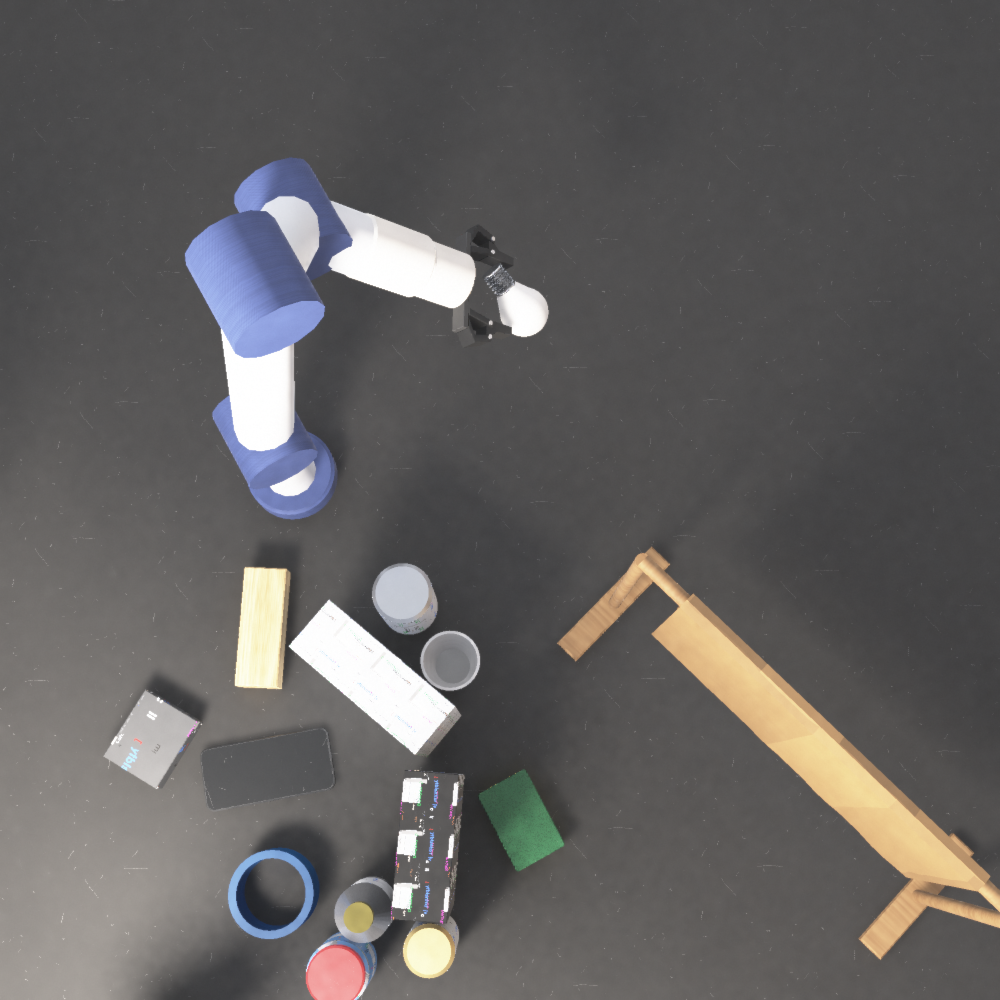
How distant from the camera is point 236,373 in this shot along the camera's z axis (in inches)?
44.12

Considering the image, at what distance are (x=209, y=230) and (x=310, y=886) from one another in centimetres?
75.0

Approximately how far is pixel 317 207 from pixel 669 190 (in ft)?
1.984

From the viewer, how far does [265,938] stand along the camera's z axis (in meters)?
1.375

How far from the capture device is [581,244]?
1595 mm

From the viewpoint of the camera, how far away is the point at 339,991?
1.299 meters

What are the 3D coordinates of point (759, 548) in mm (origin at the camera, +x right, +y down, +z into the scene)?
(309, 58, 1514)

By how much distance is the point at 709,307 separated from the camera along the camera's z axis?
1578mm

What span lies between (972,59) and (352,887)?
1283mm

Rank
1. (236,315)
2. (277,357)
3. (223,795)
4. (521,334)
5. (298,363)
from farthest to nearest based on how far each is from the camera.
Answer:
(298,363) → (223,795) → (521,334) → (277,357) → (236,315)

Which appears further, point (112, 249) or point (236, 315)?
point (112, 249)

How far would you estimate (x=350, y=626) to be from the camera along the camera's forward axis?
1.280 metres

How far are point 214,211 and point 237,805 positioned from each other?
73.2 cm

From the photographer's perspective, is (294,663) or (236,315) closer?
(236,315)

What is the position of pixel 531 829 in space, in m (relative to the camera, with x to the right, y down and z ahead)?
(0.035, 0.368, 1.419)

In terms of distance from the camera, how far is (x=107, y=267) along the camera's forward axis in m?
1.589

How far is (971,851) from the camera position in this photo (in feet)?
4.690
